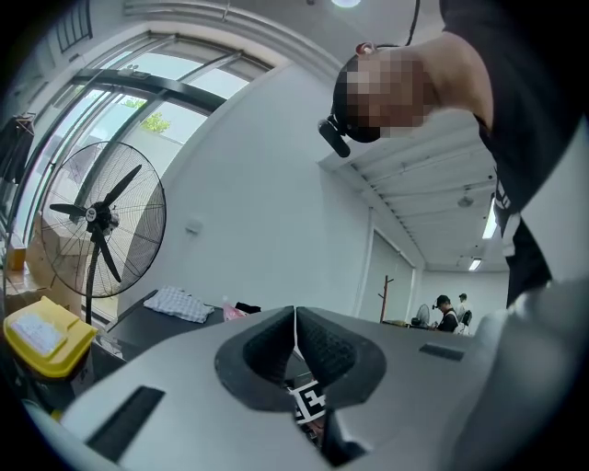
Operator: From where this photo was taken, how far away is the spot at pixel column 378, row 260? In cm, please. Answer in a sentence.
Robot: From where the picture was taken, the spot at pixel column 378, row 260 is about 228.8 cm away.
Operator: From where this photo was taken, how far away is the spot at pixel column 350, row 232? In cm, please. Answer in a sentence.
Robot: From where the picture was taken, the spot at pixel column 350, row 232 is about 174.6 cm away.
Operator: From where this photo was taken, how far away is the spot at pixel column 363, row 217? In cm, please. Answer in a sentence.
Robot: From where the picture was taken, the spot at pixel column 363, row 217 is about 195.2 cm away.
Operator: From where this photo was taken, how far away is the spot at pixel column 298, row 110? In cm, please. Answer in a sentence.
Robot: From where the picture was taken, the spot at pixel column 298, row 110 is about 147.3 cm away.
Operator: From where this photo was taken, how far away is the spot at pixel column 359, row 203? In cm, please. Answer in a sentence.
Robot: From where the picture was taken, the spot at pixel column 359, row 203 is about 190.9 cm away.
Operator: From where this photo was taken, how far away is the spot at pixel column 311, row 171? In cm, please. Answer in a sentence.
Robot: From where the picture was taken, the spot at pixel column 311, row 171 is about 147.9 cm away.
